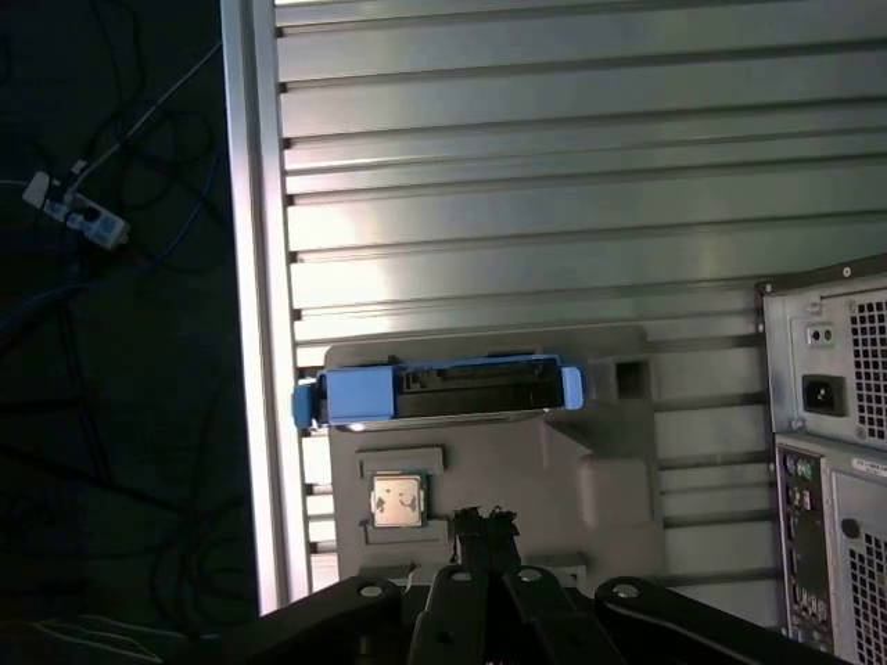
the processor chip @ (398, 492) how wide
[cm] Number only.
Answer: 3.3
